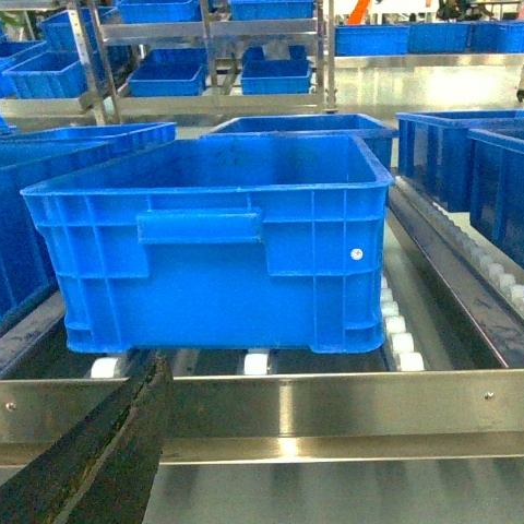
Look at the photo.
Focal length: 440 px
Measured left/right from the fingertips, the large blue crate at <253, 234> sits 5.2 cm to the left.
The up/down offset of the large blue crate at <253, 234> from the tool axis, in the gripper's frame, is 8.1 cm down.
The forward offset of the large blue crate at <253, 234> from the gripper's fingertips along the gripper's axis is 24.3 cm.
